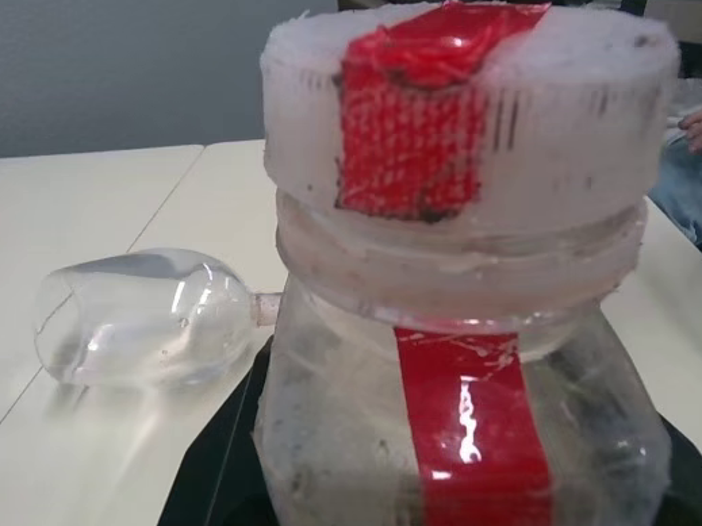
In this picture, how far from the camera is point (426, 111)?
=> 6 cm
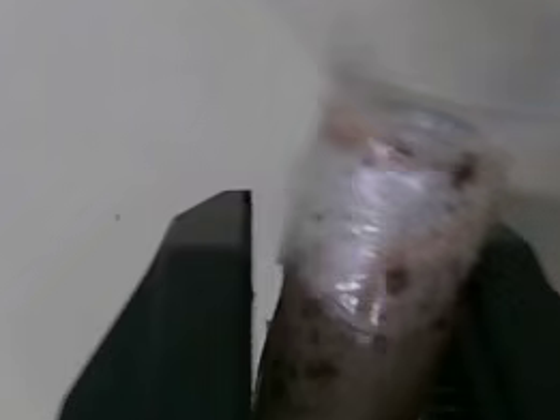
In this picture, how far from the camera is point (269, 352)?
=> 8 cm
